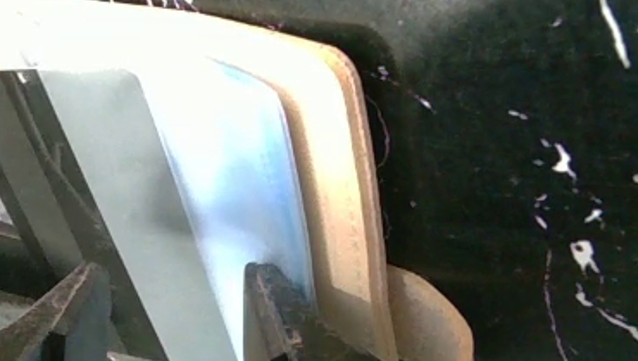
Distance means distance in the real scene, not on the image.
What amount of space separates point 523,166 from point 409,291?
0.035 m

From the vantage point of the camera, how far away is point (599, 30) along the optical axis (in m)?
0.079

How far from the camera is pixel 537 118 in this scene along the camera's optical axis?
90mm

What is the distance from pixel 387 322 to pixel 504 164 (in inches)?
1.57

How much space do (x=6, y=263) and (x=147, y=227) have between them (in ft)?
0.160

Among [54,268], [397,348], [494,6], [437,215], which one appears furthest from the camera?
[54,268]

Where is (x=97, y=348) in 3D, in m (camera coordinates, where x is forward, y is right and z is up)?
(0.137, -0.042, -0.032)

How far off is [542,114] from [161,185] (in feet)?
0.272

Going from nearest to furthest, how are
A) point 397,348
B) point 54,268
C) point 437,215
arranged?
point 437,215, point 397,348, point 54,268

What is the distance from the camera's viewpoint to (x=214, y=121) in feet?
0.413

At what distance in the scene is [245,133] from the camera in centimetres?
12.2

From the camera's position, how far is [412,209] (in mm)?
115

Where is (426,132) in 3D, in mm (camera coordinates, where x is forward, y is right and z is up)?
(103, 14, 6)

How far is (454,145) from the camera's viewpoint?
0.102m

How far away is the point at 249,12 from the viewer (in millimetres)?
115

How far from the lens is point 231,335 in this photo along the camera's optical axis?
0.170 metres

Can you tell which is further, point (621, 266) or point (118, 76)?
point (118, 76)

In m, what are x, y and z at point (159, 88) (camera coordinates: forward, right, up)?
(0.131, -0.029, 0.016)

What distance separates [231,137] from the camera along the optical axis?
0.125 meters

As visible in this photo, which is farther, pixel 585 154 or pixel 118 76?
pixel 118 76

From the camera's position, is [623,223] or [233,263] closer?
[623,223]

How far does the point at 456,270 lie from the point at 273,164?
0.032m

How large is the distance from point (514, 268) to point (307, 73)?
0.128 ft
